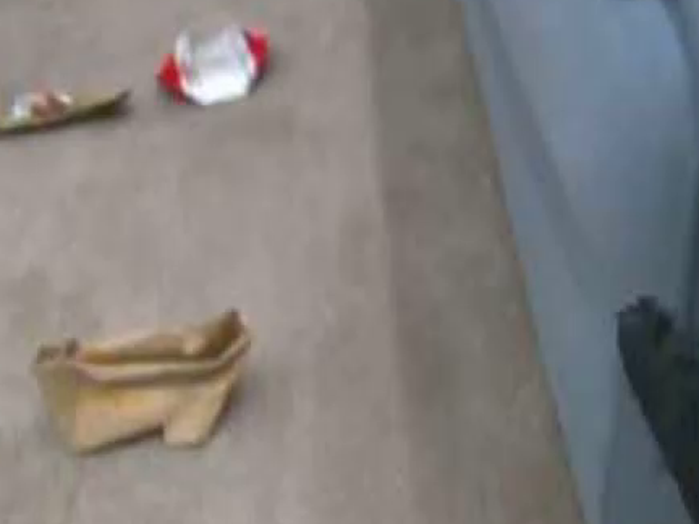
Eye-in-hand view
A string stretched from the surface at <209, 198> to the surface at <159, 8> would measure 469 mm.
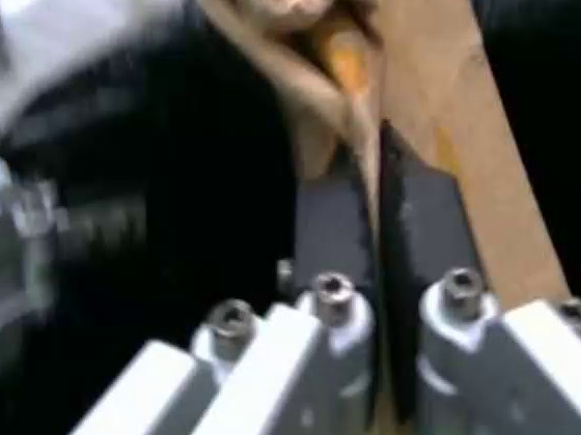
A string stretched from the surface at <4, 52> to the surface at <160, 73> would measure 368 mm.
